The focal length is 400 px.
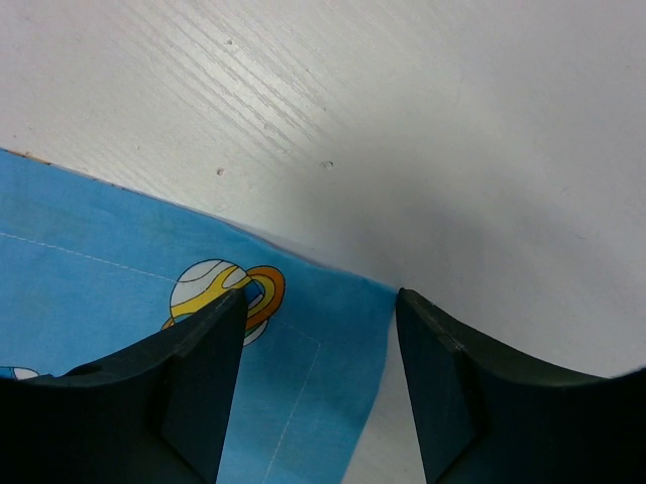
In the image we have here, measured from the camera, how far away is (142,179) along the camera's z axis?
5.58 inches

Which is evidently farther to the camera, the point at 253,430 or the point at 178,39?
the point at 253,430

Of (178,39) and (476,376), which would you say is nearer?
(476,376)

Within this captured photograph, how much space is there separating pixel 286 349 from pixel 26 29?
0.144 m

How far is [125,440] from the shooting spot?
6.2 centimetres

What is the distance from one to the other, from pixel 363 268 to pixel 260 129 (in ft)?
0.202

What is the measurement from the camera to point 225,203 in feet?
0.469

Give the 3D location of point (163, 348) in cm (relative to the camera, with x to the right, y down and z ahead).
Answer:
(-3.5, 2.4, 8.7)

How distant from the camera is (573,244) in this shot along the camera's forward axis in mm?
144

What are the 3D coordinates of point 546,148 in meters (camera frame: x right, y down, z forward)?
(0.079, -0.032, 0.137)

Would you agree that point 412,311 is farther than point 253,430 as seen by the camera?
No

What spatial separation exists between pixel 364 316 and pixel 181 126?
0.313 ft

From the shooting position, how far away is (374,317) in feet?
0.493

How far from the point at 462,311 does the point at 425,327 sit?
0.170 ft

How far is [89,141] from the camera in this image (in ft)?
0.458

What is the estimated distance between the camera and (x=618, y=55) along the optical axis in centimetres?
13.1

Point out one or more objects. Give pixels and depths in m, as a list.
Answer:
- placemat (151, 271): 0.148 m

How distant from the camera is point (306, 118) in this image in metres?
0.137
